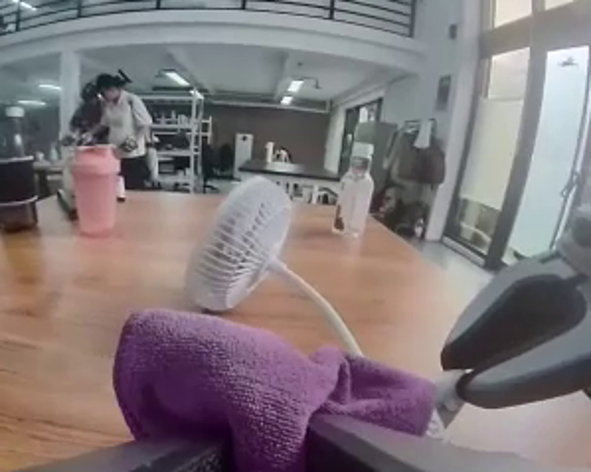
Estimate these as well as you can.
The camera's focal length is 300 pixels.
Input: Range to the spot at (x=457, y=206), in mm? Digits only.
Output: 3519
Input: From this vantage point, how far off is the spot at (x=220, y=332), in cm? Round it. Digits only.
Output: 10
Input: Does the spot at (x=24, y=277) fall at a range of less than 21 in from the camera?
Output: Yes.
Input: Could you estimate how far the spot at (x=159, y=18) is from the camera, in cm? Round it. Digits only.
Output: 309
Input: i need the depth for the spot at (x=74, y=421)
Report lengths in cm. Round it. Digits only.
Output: 15
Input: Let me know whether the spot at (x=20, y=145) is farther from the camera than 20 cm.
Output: Yes.
